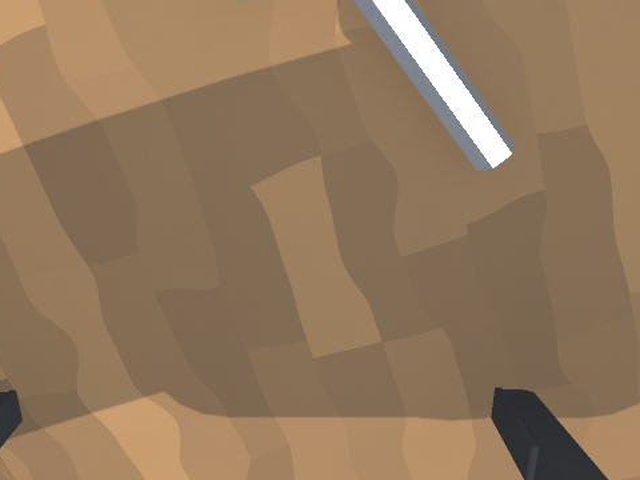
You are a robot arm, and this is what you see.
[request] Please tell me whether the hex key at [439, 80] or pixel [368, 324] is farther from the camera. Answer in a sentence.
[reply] Pixel [368, 324] is further away.
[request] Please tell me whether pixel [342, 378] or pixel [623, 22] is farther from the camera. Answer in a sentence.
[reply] Pixel [342, 378] is further away.
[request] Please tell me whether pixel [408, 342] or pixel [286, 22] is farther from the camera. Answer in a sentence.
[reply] Pixel [408, 342] is further away.
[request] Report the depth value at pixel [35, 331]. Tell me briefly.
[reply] Somewhere near 10.7 cm.
